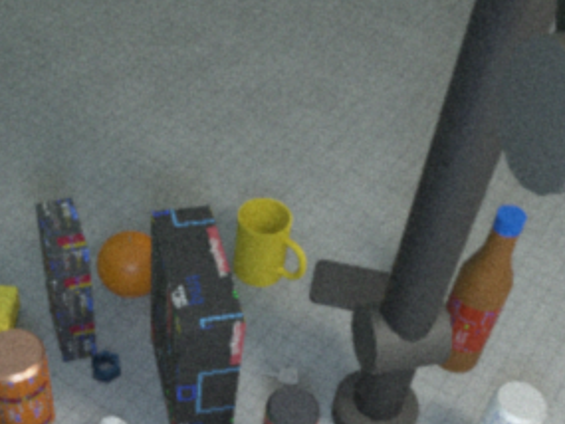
Checking: how far is the spot at (x=403, y=369) from my camera right now?
A: 0.880 metres B: 1.479 metres C: 0.523 metres
A
From where this photo was taken, how far away is the spot at (x=169, y=377)?
A: 0.087 metres B: 0.908 metres C: 0.190 metres D: 0.416 metres
B
Is the spot at (x=54, y=288) in excess of 2 metres from the lens?
A: No B: Yes
A
Tell me how far into the scene the spot at (x=72, y=329) sits, measured from the camera.
A: 0.969 metres B: 0.201 metres C: 0.442 metres
A
Which of the spot at (x=338, y=399) or the spot at (x=258, y=220) is the shorter distance from the camera?
A: the spot at (x=258, y=220) B: the spot at (x=338, y=399)
B
